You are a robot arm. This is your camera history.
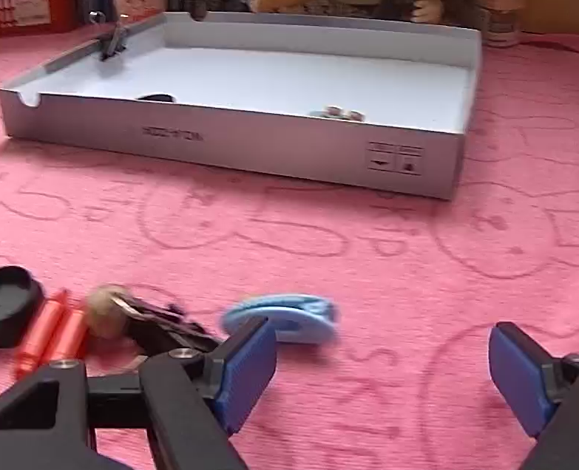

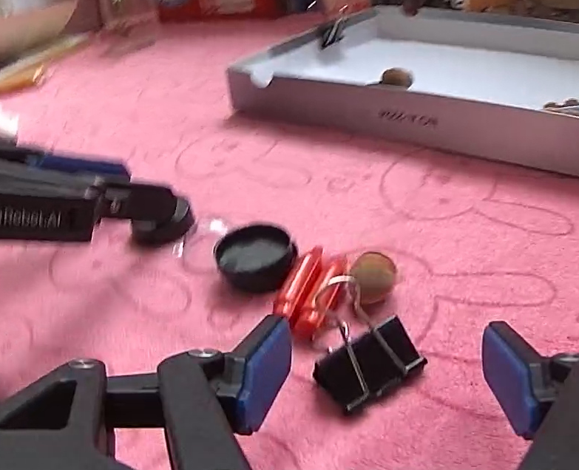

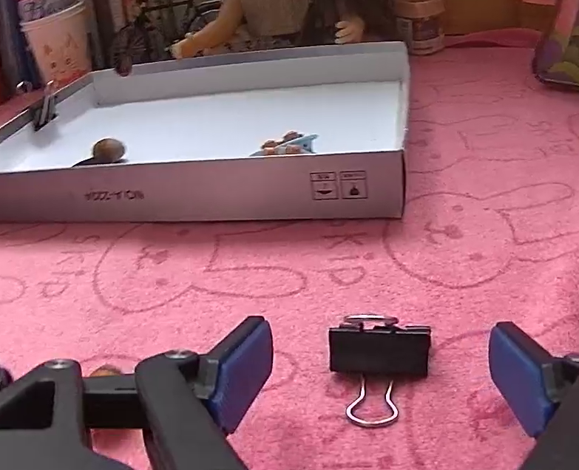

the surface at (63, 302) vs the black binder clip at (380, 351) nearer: the black binder clip at (380, 351)
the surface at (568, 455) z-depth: 6.0 cm
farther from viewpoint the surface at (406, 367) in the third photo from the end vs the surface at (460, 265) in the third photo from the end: the surface at (460, 265) in the third photo from the end
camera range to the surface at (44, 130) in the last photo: 43.5 cm
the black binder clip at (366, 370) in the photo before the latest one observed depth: 17.5 cm
